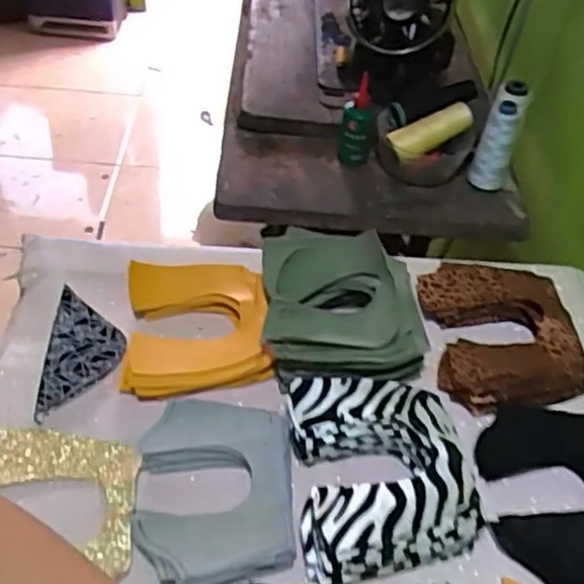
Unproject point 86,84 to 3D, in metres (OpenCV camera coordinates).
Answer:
(-0.674, -0.681, 2.343)

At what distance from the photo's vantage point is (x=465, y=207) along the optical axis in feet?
2.805

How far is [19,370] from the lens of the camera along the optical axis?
0.664m

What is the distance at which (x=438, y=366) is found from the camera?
70.7 centimetres

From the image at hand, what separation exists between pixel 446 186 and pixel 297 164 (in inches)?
7.72

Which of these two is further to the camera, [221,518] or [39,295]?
[39,295]

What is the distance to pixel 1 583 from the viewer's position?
0.324 m

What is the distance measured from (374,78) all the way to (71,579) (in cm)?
78.6

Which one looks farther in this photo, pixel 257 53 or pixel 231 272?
pixel 257 53

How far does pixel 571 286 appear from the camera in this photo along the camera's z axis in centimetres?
79.0

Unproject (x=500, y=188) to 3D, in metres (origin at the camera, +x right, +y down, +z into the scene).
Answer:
(0.267, -0.132, 0.915)

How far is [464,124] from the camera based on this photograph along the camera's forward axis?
0.892 meters

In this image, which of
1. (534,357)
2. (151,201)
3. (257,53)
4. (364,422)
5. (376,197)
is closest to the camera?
(364,422)

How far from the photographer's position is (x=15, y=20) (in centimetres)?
257.9

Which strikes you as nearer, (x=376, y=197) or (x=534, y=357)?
(x=534, y=357)

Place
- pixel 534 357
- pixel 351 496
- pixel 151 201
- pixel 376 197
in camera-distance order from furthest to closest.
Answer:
pixel 151 201 > pixel 376 197 > pixel 534 357 > pixel 351 496

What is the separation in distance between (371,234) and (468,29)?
0.852 meters

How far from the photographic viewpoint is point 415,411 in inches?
23.75

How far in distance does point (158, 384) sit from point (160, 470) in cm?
8.1

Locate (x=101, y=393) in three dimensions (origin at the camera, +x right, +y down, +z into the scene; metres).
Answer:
(-0.171, 0.091, 0.643)

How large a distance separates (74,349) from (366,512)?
31.4 centimetres

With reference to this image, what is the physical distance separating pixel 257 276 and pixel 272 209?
6.28 inches

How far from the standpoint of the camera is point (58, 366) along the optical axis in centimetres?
65.2
